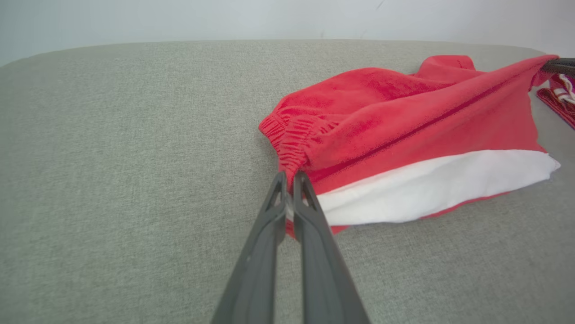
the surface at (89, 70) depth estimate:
231 mm.
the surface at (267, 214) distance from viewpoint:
78 mm.
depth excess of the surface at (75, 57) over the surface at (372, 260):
111 mm.
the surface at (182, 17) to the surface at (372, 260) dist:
479 mm.
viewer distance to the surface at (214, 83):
224 mm.
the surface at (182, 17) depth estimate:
397 mm.
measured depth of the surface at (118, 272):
123 mm.
